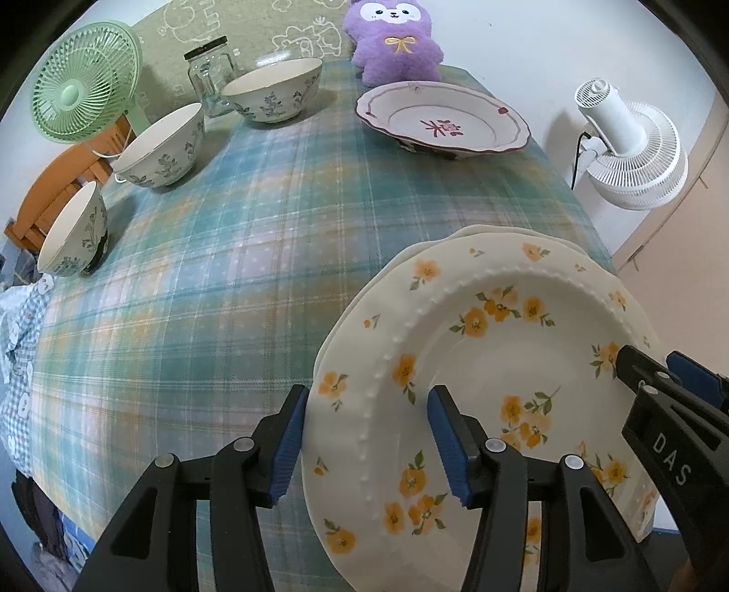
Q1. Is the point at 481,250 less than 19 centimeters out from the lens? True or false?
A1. True.

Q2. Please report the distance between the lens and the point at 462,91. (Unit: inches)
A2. Approximately 9.4 inches.

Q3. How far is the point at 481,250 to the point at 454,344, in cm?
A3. Approximately 4.9 centimeters.

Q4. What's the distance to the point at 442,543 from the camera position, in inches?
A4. Approximately 3.6 inches.

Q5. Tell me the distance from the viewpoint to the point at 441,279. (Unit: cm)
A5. Approximately 12.5 centimeters.

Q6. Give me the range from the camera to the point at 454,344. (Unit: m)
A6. Approximately 0.131 meters.

